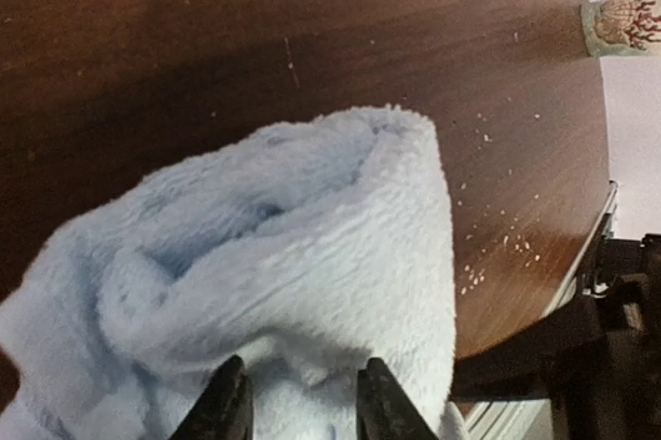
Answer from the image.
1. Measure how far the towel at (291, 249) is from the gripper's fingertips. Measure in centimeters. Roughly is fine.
about 4 cm
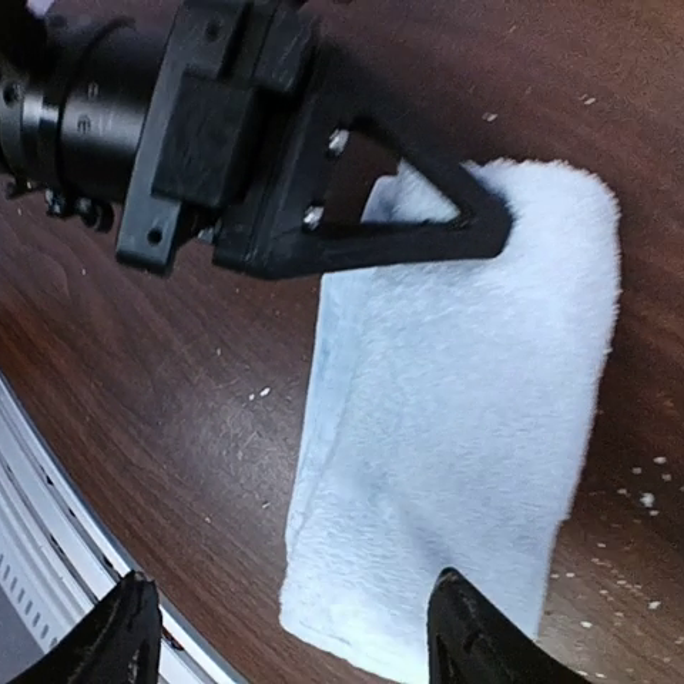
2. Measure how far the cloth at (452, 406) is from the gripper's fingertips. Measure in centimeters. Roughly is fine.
about 8 cm
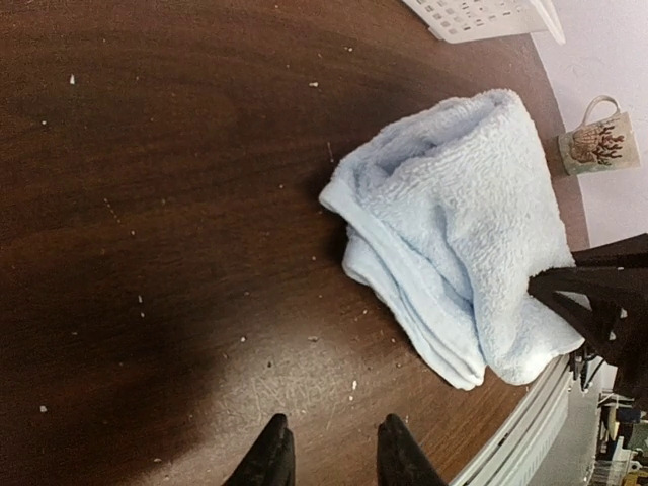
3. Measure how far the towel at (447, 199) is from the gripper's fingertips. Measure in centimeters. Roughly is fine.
about 10 cm
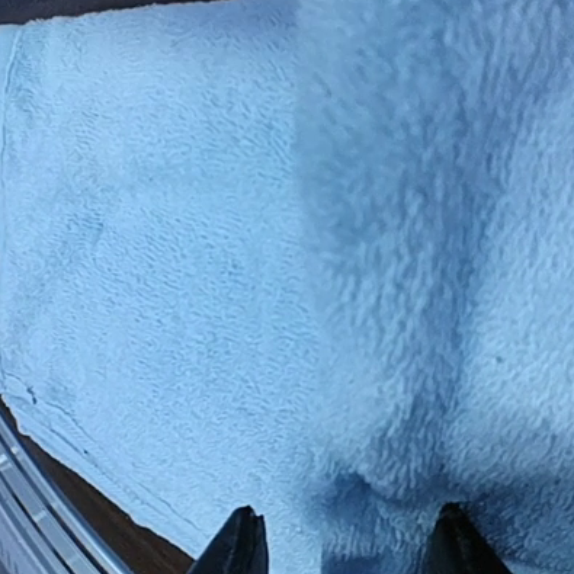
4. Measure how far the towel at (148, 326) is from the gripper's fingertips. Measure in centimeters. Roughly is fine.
about 8 cm
